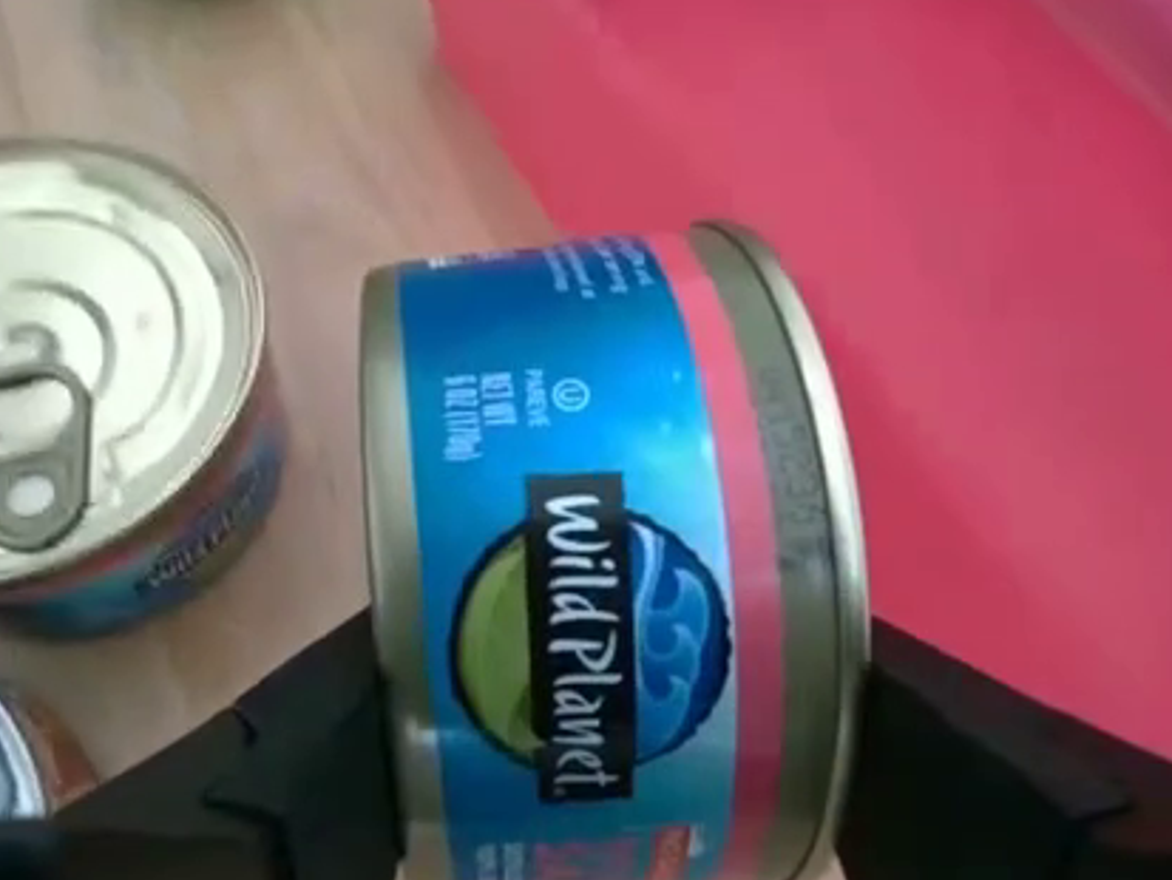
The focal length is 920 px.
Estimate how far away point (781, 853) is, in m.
0.087
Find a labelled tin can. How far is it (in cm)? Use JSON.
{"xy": [617, 569], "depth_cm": 7.9}
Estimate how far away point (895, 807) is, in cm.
8.0
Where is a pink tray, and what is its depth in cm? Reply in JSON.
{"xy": [1128, 398], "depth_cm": 20.3}
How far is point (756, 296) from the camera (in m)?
0.089
